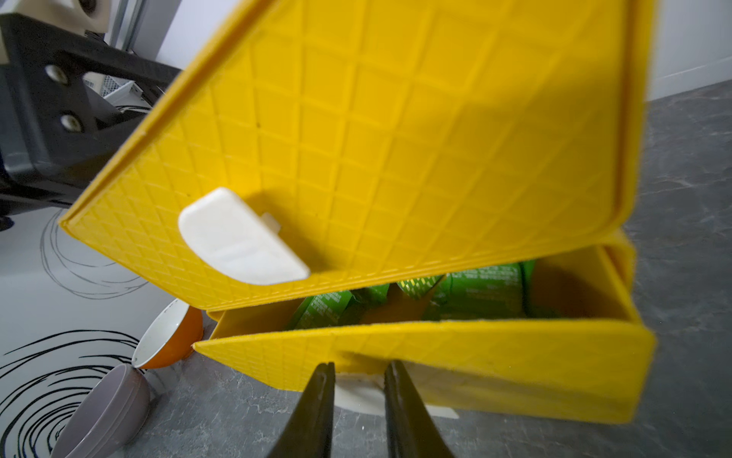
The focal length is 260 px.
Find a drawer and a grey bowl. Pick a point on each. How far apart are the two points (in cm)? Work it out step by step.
Drawer: pixel (428, 132), depth: about 5.1 cm
Grey bowl: pixel (108, 418), depth: about 33.1 cm
Offset in the image plane: about 42.1 cm
Depth offset = 33.1 - 5.1 = 28.0 cm
Total distance = sqrt(offset in the image plane^2 + depth offset^2) = sqrt(42.1^2 + 28.0^2) = 50.6 cm
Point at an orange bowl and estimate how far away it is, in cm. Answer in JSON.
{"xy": [184, 325], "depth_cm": 39.9}
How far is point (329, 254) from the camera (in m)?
0.08
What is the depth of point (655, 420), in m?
0.13
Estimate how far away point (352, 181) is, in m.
0.06
